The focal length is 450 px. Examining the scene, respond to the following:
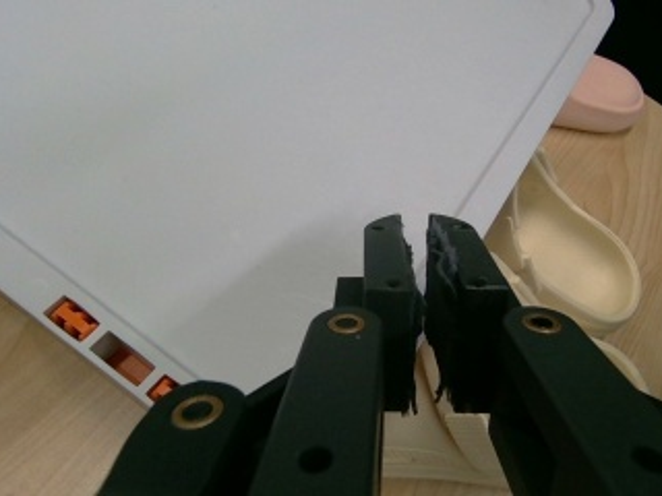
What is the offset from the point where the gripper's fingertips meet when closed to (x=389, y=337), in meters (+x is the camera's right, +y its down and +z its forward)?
(-0.009, 0.014, -0.029)

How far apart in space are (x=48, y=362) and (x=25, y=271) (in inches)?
7.11

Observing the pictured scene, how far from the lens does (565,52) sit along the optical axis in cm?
16.6

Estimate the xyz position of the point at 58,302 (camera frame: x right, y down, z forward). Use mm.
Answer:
(-57, 12, 99)

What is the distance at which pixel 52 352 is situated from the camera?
0.832 ft

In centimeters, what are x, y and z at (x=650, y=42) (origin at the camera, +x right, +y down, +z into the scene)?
(39.9, -25.8, 52.4)

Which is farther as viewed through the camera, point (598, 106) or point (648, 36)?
point (648, 36)

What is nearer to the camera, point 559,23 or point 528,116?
point 528,116

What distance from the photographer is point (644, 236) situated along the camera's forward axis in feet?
1.18

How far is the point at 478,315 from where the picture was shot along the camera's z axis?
7.7 centimetres

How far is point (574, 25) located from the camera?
177 mm

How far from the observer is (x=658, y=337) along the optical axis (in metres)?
0.31

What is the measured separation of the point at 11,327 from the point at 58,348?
0.03 metres

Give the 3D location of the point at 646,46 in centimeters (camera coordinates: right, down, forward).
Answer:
(39.9, -25.5, 53.0)

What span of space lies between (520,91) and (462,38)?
3.1cm

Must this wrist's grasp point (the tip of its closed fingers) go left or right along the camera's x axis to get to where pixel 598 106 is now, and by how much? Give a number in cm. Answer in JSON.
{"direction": "right", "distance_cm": 22.6}

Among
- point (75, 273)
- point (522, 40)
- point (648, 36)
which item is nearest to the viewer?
point (75, 273)

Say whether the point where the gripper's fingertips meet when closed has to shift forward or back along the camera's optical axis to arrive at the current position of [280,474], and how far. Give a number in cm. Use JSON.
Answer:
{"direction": "back", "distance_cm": 6.3}

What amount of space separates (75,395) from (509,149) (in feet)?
0.80

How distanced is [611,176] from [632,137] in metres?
0.07

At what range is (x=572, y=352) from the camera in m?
0.06

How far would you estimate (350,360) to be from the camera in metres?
0.06

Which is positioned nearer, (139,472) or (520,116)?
(139,472)

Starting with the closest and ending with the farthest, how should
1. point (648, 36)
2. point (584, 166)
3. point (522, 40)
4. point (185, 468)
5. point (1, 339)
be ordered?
point (185, 468) < point (522, 40) < point (1, 339) < point (584, 166) < point (648, 36)

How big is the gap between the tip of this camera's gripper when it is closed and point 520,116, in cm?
7.3

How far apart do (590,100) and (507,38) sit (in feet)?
0.95

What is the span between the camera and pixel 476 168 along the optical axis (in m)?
0.13
